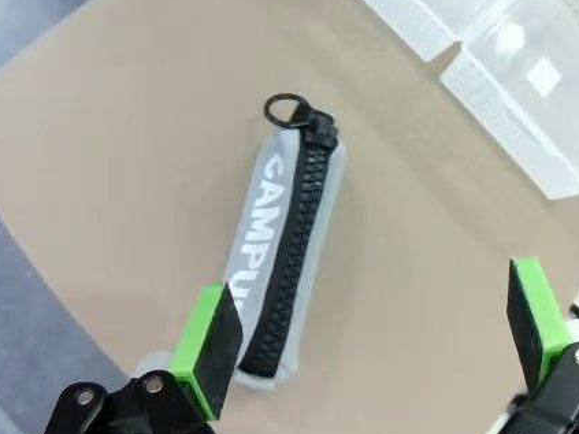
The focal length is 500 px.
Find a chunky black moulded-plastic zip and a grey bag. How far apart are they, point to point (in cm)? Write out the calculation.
Chunky black moulded-plastic zip: pixel (316, 128), depth ≈ 39.0 cm
Grey bag: pixel (301, 159), depth ≈ 37.2 cm
Difference across the image ≈ 2.7 cm
Depth difference = 39.0 - 37.2 = 1.8 cm
Distance = √(difference across the image² + depth difference²) = √(2.7² + 1.8²) = 3.2 cm
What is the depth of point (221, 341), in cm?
12.3
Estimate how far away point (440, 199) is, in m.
0.493
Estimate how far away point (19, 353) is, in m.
1.065
